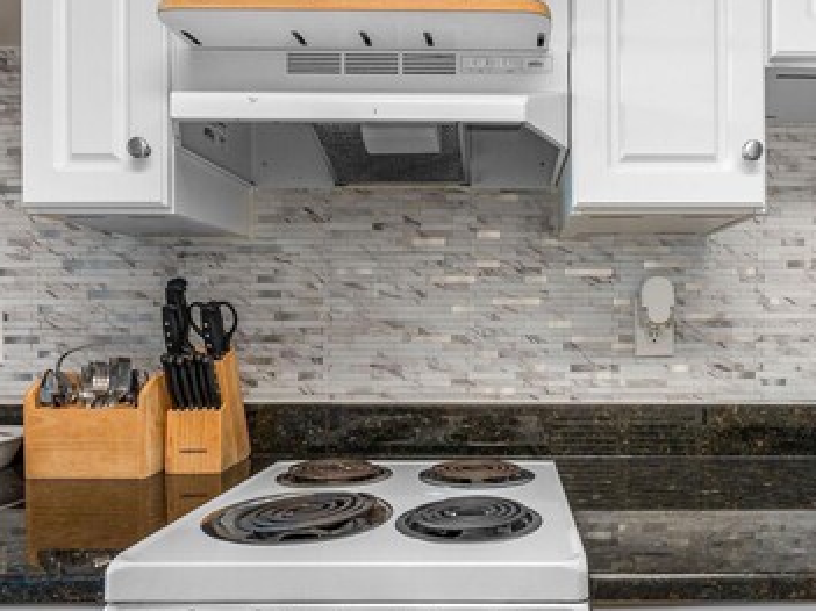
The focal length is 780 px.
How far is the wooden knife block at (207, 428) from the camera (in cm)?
144.4
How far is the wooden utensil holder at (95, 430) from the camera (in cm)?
139.6
